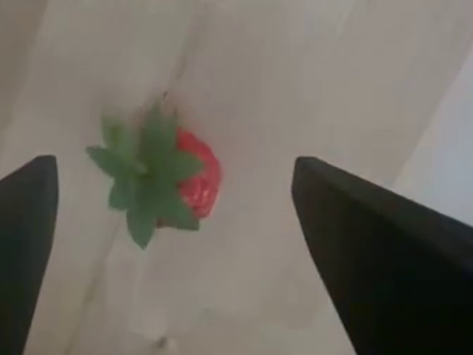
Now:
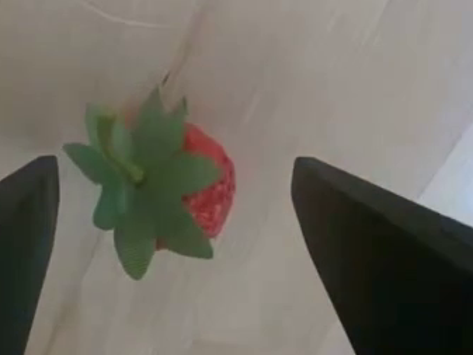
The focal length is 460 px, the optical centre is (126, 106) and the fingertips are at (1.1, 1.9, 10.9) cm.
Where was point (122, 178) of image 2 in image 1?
[130, 172]
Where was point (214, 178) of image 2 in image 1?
[201, 170]
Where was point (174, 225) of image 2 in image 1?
[171, 207]
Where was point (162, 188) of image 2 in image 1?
[161, 179]
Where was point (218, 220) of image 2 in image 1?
[206, 203]
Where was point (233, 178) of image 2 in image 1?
[219, 170]
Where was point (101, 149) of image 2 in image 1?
[112, 149]
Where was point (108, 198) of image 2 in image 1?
[120, 187]
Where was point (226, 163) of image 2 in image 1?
[212, 159]
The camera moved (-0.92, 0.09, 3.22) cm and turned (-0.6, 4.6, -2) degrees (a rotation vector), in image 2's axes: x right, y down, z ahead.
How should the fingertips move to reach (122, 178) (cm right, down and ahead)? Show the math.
Same point in image 1: (130, 172)
Lens distortion: small
Without the rotation = (130, 172) rotated by (0.6, -4.6, 2) degrees = (91, 167)
Parallax in x = 91 - 122 = -31 px
Pixels from centre = 91 - 126 = -35 px
Depth = (focal length * move right - pixels from centre * move ahead) / parallax = (460 * (-0.92) - (-35) * 3.22) / (-31) = (-423.2 - (-112.7)) / (-31) = -310.5 / (-31) = 10.0 cm
Right of the camera = (x - centre x) * depth / focal length = (122 - 126) * 10.0 / 460 = -0.1 cm
Down from the camera = (y - centre y) * depth / focal length = (178 - 106) * 10.0 / 460 = 1.6 cm
From the fingertips = (right, down, depth) - fingertips = (-0.1, 1.6, 10.0) - (1.1, 1.9, 10.9) = (-1.2, -0.3, -0.9) cm
Would the fingertips close on that exact spot? yes
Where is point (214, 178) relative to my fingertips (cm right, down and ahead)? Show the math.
Same point in image 1: (201, 170)
Lens distortion: small
Without the rotation = (201, 170) rotated by (0.6, -4.6, 2) degrees = (161, 166)
Parallax in x = 161 - 214 = -53 px
Pixels from centre = 161 - 126 = 35 px
Depth = (focal length * move right - pixels from centre * move ahead) / parallax = (460 * (-0.92) - 35 * 3.22) / (-53) = (-423.2 - 112.7) / (-53) = -535.9 / (-53) = 10.1 cm
Right of the camera = (x - centre x) * depth / focal length = (214 - 126) * 10.1 / 460 = 1.9 cm
Down from the camera = (y - centre y) * depth / focal length = (178 - 106) * 10.1 / 460 = 1.6 cm
From the fingertips = (right, down, depth) - fingertips = (1.9, 1.6, 10.1) - (1.1, 1.9, 10.9) = (0.8, -0.3, -0.8) cm
Would the fingertips close on that exact spot? yes
